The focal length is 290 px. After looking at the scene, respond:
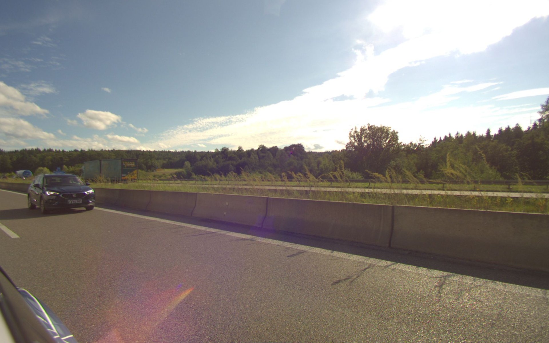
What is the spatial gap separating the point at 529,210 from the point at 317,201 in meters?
3.95

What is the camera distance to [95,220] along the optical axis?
31.9 ft

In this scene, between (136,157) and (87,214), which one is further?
(136,157)

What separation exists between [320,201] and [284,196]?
6.32 ft

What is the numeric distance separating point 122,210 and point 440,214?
11951mm

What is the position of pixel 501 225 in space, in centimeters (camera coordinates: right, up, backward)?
(384, -88, -475)

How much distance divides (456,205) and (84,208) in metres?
14.5

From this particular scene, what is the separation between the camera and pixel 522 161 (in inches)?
2035

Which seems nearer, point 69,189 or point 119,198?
point 69,189

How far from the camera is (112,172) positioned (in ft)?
148

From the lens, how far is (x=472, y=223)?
506cm

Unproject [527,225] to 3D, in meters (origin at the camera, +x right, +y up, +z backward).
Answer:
(4.09, -0.86, -4.54)

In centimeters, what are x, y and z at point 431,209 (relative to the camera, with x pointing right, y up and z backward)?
(310, -73, -547)

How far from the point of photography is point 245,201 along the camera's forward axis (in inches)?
344

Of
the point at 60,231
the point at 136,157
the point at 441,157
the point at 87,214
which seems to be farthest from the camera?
the point at 441,157

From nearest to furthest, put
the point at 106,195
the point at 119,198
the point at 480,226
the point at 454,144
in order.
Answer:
1. the point at 480,226
2. the point at 119,198
3. the point at 106,195
4. the point at 454,144

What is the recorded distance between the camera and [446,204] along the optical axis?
588cm

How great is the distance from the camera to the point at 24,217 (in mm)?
10866

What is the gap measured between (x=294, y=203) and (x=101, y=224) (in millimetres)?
6206

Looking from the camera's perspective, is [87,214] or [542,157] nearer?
[87,214]

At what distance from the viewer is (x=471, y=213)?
5.01 meters

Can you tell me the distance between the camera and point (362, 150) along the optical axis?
210 ft

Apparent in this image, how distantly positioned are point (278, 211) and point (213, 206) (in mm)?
2875
